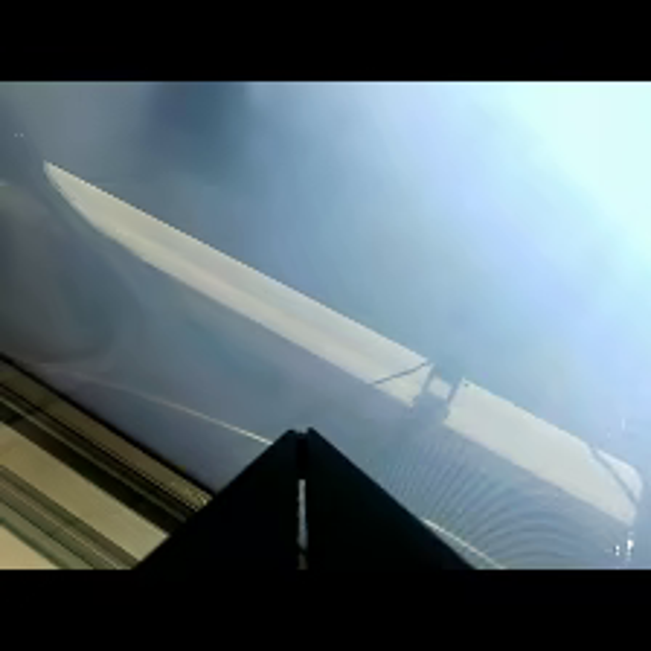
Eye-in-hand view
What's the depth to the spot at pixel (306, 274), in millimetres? Close to 256 mm.
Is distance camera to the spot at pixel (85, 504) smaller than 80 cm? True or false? True.
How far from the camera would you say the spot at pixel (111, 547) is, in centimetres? I'd estimate 35.1 cm.
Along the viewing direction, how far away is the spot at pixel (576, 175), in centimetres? Roughly 20.4 cm.
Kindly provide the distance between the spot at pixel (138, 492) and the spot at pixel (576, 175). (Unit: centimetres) Close to 24.5 cm.
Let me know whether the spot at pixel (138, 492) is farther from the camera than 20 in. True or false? False.
